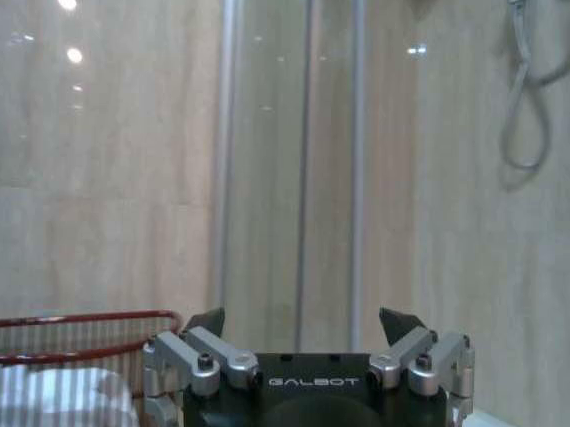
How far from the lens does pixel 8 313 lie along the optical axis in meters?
0.68

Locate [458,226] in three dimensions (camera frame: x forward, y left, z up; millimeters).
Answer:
(1192, -647, -36)

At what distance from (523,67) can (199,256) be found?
1125 millimetres

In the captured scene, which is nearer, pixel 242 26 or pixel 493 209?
pixel 242 26

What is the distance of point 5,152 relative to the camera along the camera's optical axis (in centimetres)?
68.2

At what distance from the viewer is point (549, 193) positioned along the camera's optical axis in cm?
96.4

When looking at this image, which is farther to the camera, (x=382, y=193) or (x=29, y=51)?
(x=382, y=193)

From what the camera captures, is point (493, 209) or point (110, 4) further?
point (493, 209)

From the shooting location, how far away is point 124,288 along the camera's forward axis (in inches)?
30.97

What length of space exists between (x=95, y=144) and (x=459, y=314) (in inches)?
47.93

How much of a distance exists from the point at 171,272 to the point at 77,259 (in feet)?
0.69

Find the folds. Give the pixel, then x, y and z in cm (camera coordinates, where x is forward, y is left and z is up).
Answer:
[44,401], at (51.4, 38.4, -22.5)

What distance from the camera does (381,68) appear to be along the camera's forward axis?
1.28 metres

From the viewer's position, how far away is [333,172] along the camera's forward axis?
114.4 centimetres

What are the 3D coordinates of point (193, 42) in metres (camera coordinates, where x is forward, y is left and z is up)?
(0.893, 0.254, 0.358)

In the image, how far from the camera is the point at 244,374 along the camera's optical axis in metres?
0.13

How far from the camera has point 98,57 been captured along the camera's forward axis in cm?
77.4

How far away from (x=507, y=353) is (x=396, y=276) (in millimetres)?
407
